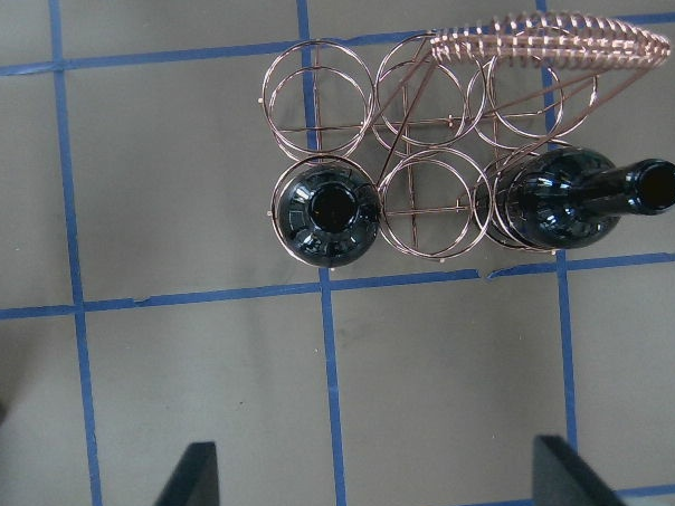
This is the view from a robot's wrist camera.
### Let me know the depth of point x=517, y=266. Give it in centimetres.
51.8 cm

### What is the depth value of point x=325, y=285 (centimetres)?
51.6 cm

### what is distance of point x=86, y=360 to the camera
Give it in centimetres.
51.3 cm

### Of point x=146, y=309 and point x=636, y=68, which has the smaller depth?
point x=636, y=68

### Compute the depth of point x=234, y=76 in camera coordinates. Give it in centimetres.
50.9 cm

